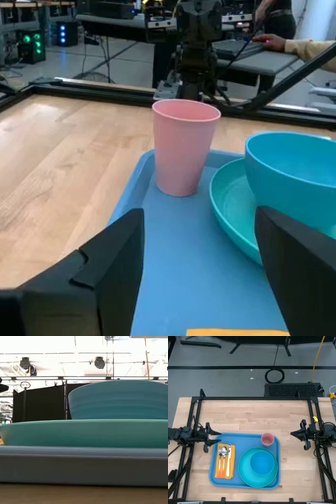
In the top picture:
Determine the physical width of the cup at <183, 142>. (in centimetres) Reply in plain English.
Best guess: 7.0 cm.
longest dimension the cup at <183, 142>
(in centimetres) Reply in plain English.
Roughly 12.6 cm.
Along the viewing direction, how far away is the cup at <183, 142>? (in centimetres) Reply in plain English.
That's 38.1 cm.
